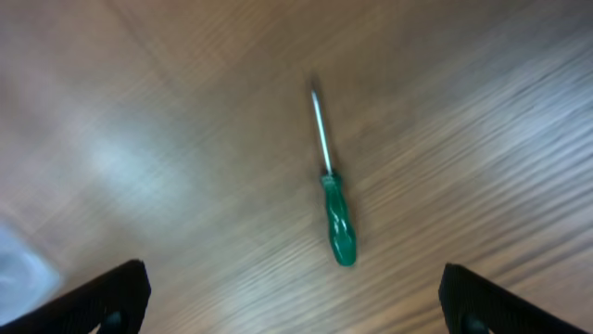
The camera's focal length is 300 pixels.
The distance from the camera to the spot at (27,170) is 24.2 centimetres.
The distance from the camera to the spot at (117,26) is 20.2 centimetres.
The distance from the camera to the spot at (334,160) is 22.1 centimetres.
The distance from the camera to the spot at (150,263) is 26.2 centimetres.
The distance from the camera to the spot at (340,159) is 22.0 centimetres.
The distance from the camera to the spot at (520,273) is 23.9 centimetres.
